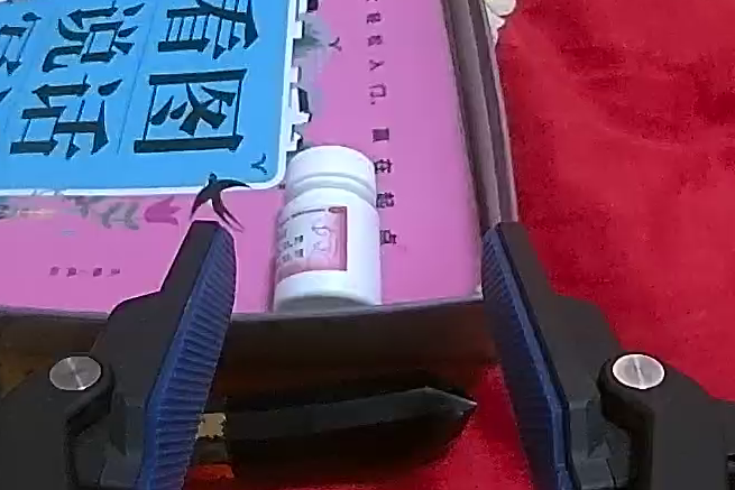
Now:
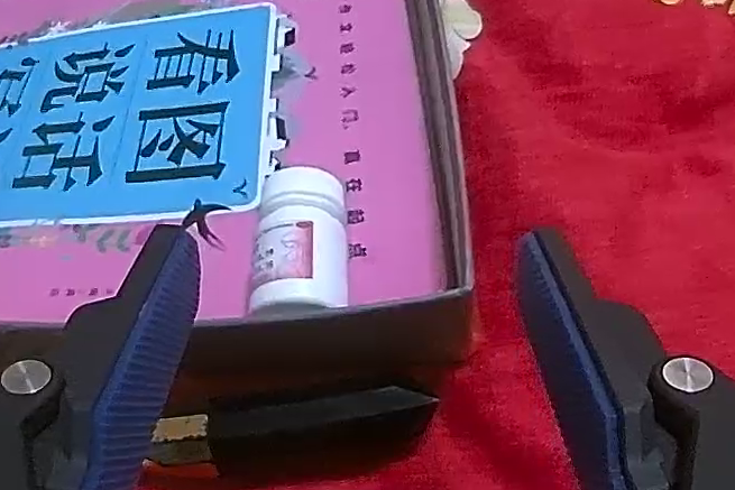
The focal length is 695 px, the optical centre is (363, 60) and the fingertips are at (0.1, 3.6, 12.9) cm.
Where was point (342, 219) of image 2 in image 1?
[374, 203]
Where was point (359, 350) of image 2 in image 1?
[391, 348]
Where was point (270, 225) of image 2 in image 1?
[300, 209]
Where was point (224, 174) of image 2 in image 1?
[242, 147]
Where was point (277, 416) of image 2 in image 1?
[300, 417]
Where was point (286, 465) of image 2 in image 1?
[307, 468]
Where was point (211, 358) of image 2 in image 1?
[235, 353]
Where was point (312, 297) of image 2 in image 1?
[346, 291]
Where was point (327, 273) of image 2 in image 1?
[361, 264]
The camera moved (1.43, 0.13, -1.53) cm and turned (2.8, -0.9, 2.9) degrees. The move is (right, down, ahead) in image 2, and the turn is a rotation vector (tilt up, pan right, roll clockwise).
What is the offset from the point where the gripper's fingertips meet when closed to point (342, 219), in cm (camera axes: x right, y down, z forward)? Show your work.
In image 1: (374, 203)
Lens distortion: small
With the camera's turn undone = (374, 203) rotated by (-2.8, 0.9, -2.9) degrees = (393, 238)
Parallax in x = 393 - 342 = 51 px
Pixels from centre = 393 - 363 = 30 px
Depth = (focal length × move right - pixels from centre × move ahead) / parallax = (695 × 1.43 - 30 × (-1.53)) / 51 = (993.85 - (-45.9)) / 51 = 1039.75 / 51 = 20.4 cm
Right of the camera = (x - centre x) × depth / focal length = (342 - 363) × 20.4 / 695 = -0.6 cm
Down from the camera = (y - centre y) × depth / focal length = (219 - 60) × 20.4 / 695 = 4.7 cm
Offset = (right, down, depth) - fingertips = (-0.6, 4.7, 20.4) - (0.1, 3.6, 12.9) = (-0.7, 1.1, 7.5) cm
Between the fingers? no
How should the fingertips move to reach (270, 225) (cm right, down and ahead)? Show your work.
In image 1: (300, 209)
Lens distortion: small
With the camera's turn undone = (300, 209) rotated by (-2.8, 0.9, -2.9) degrees = (319, 247)
Parallax in x = 319 - 270 = 49 px
Pixels from centre = 319 - 363 = -44 px
Depth = (focal length × move right - pixels from centre × move ahead) / parallax = (695 × 1.43 - (-44) × (-1.53)) / 49 = (993.85 - 67.32) / 49 = 926.53 / 49 = 18.9 cm
Right of the camera = (x - centre x) × depth / focal length = (270 - 363) × 18.9 / 695 = -2.5 cm
Down from the camera = (y - centre y) × depth / focal length = (225 - 60) × 18.9 / 695 = 4.5 cm
Offset = (right, down, depth) - fingertips = (-2.5, 4.5, 18.9) - (0.1, 3.6, 12.9) = (-2.6, 0.9, 6.0) cm
Between the fingers? no
